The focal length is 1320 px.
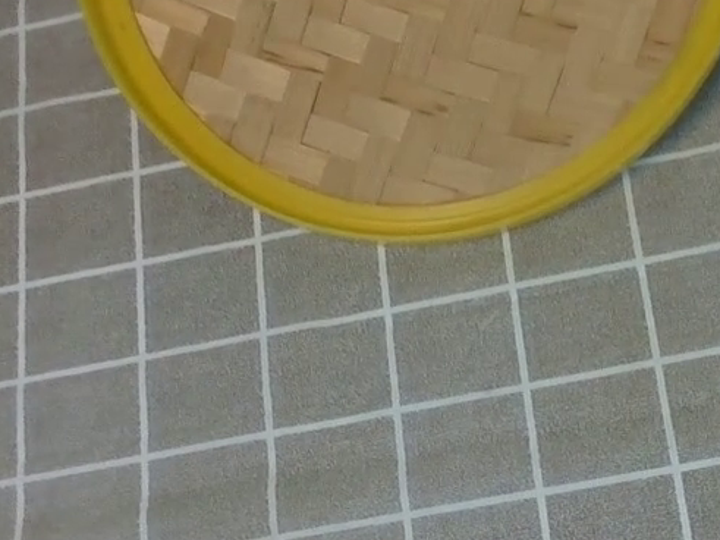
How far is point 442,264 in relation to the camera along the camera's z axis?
49.2 cm

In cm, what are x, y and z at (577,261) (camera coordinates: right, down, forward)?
(7.8, -0.3, 47.6)

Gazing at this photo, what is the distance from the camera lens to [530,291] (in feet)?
1.565

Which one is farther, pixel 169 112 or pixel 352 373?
pixel 169 112

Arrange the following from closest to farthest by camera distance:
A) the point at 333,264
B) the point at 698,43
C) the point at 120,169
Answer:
the point at 698,43, the point at 333,264, the point at 120,169

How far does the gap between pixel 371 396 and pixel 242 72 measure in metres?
0.138

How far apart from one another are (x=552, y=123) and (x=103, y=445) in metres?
0.203

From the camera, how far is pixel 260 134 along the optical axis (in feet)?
1.703

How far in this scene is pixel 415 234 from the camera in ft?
1.610

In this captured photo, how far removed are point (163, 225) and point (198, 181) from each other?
2.2 cm

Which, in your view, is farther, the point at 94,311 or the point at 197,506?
the point at 94,311

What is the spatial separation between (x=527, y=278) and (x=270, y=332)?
9.8 centimetres

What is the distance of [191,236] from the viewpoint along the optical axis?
1.736 ft

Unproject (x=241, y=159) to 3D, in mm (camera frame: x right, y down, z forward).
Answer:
(-44, -41, 515)

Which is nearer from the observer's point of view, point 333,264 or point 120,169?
point 333,264

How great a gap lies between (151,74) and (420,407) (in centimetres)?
16.6

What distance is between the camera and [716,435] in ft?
1.428

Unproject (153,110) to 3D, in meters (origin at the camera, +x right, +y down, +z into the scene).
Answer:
(-0.076, -0.059, 0.522)

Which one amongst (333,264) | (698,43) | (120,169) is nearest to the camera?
(698,43)

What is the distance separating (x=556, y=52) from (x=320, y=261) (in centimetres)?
11.8

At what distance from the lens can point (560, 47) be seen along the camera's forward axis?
496 millimetres

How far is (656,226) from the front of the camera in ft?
1.547

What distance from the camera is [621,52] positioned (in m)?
0.485
